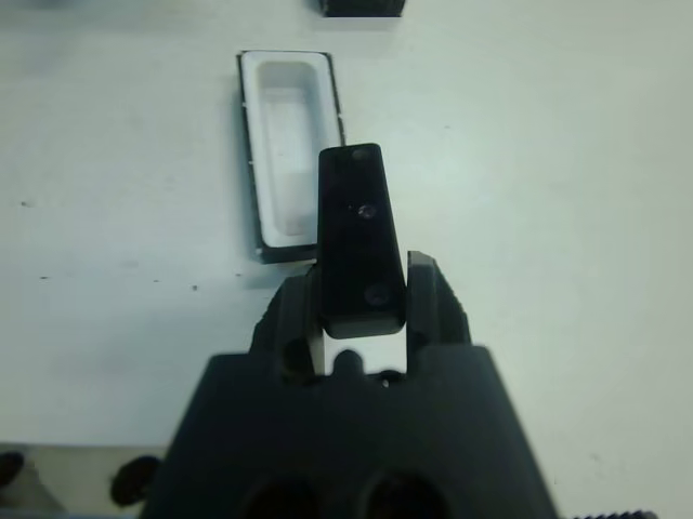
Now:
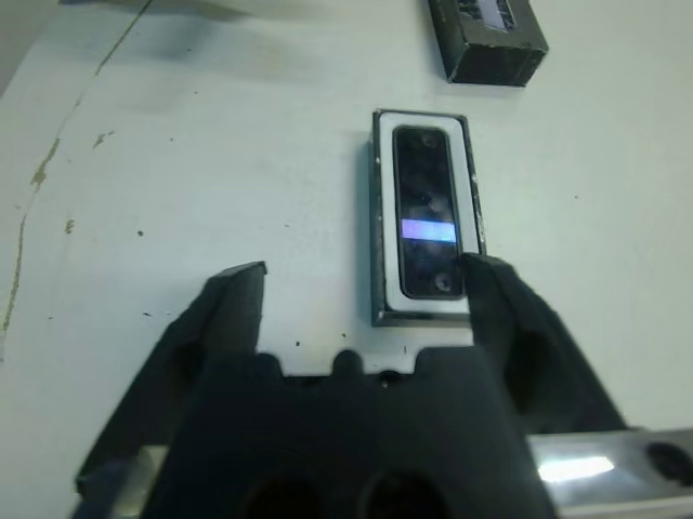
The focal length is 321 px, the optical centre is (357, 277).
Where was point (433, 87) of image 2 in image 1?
[307, 22]
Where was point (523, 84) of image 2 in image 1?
[398, 14]
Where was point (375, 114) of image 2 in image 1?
[239, 56]
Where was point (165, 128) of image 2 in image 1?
[29, 93]
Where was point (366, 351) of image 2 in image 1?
[259, 286]
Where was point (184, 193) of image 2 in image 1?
[57, 157]
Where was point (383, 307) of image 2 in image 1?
[261, 245]
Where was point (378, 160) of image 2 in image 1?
[244, 104]
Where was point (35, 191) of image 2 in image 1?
out of view
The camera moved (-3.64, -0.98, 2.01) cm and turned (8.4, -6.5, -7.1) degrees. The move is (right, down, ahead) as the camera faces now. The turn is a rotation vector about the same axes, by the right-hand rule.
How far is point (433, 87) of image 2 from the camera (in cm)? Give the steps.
Same point in image 1: (307, 22)
Lens distortion: small
Corrected for the turn = (307, 22) rotated by (-8.4, 6.5, 7.1) degrees = (373, 91)
Disparity in x = 373 − 433 = -60 px
Pixels from centre = 373 − 357 = 16 px
Depth = (focal length × move right − pixels from centre × move ahead) / disparity = (321 × (-3.64) − 16 × 2.01) / (-60) = (-1168.44 − 32.16) / (-60) = -1200.6 / (-60) = 20.0 cm
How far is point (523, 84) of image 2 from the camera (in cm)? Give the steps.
Same point in image 1: (398, 14)
Lens distortion: small
Corrected for the turn = (398, 14) rotated by (-8.4, 6.5, 7.1) degrees = (457, 88)
Disparity in x = 457 − 523 = -66 px
Pixels from centre = 457 − 357 = 100 px
Depth = (focal length × move right − pixels from centre × move ahead) / disparity = (321 × (-3.64) − 100 × 2.01) / (-66) = (-1168.44 − 201) / (-66) = -1369.44 / (-66) = 20.7 cm
